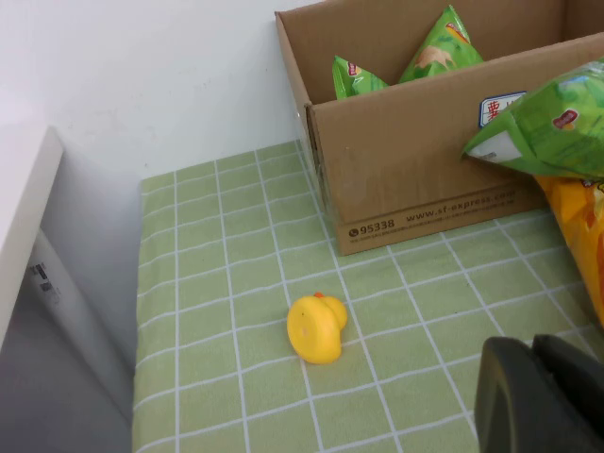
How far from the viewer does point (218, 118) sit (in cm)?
64.3

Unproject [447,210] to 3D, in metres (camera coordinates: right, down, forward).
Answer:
(0.127, -0.020, 0.486)

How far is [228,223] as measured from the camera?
0.575m

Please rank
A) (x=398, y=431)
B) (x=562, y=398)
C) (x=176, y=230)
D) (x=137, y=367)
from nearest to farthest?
(x=562, y=398) → (x=398, y=431) → (x=137, y=367) → (x=176, y=230)

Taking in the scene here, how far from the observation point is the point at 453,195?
0.475 m

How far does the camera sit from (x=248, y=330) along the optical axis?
1.512 ft

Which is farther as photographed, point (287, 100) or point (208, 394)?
point (287, 100)

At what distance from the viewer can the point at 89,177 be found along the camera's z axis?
673mm

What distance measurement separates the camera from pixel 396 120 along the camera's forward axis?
1.368 feet

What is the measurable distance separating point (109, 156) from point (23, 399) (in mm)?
399

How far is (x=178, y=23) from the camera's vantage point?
0.572 metres

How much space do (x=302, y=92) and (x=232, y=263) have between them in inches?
6.89

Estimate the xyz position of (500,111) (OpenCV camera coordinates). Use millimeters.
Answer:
(150, -91, 426)

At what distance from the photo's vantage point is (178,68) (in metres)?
0.601

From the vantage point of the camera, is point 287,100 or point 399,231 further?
point 287,100

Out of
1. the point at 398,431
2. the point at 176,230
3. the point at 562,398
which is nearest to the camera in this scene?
the point at 562,398

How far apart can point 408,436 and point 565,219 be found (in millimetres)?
188

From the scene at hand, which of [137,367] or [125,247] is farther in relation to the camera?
[125,247]

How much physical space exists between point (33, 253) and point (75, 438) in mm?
362

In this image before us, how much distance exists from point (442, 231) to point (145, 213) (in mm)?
314

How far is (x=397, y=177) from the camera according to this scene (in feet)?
1.484

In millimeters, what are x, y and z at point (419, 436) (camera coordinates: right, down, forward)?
(77, 129, 367)

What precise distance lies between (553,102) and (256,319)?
271mm
